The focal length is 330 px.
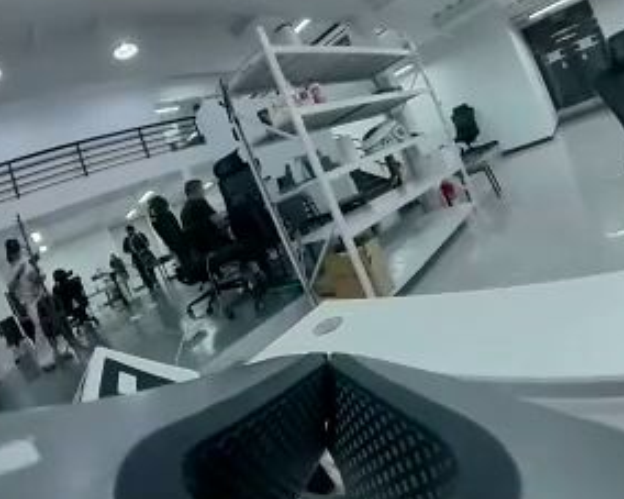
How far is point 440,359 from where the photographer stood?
9.83 inches

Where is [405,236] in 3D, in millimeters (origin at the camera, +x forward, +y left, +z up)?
(2303, -663, 87)

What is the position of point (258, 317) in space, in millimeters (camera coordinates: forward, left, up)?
(1832, 297, -377)

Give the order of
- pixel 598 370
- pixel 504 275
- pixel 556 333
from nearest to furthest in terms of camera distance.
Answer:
pixel 598 370 → pixel 556 333 → pixel 504 275

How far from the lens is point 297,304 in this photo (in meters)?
1.810

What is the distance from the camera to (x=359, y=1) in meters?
2.561

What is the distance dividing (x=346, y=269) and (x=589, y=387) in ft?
4.721

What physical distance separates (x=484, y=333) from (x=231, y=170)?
1938 millimetres

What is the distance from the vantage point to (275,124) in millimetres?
1554

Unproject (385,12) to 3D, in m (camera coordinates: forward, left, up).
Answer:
(2.723, -0.705, 2.333)

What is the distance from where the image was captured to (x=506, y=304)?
280 millimetres

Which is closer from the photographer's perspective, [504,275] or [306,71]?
[504,275]

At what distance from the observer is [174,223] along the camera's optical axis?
7.358 ft

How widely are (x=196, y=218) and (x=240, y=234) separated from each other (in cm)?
43.7

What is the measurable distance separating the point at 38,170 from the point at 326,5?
493.1 cm

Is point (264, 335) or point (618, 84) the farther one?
point (264, 335)

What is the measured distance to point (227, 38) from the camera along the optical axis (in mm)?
5358

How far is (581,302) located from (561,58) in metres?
5.180

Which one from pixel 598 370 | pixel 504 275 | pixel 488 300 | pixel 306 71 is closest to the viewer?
pixel 598 370

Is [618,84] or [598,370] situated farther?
[618,84]

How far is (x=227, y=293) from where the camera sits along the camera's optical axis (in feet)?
8.398

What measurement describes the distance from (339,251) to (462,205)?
1392mm

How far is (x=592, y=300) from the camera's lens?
8.50 inches
